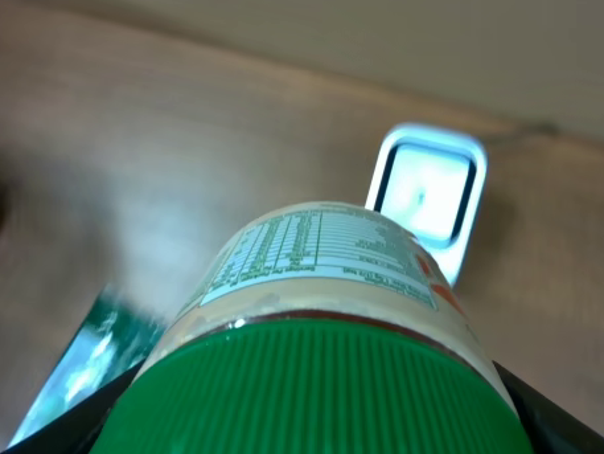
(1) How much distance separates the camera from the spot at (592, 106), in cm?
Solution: 38.6 cm
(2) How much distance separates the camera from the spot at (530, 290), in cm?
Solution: 38.8 cm
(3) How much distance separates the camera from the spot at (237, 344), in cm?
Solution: 6.1 cm
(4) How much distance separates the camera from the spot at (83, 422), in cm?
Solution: 6.7 cm
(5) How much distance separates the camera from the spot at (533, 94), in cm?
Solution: 40.5 cm
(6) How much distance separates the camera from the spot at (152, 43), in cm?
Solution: 55.2 cm
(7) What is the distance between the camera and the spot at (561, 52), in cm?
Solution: 34.8 cm
